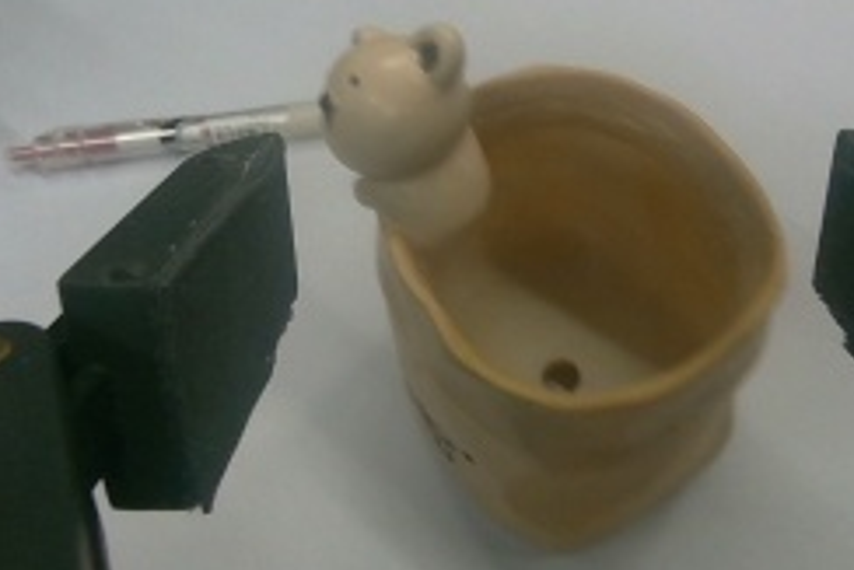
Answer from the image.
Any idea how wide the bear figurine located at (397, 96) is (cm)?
2.3 centimetres.
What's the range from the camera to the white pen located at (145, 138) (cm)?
25.2 centimetres.
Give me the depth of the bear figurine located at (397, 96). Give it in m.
0.122 metres.
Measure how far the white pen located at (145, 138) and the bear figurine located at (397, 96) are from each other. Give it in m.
0.166 metres.
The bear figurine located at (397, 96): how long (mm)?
37 millimetres.
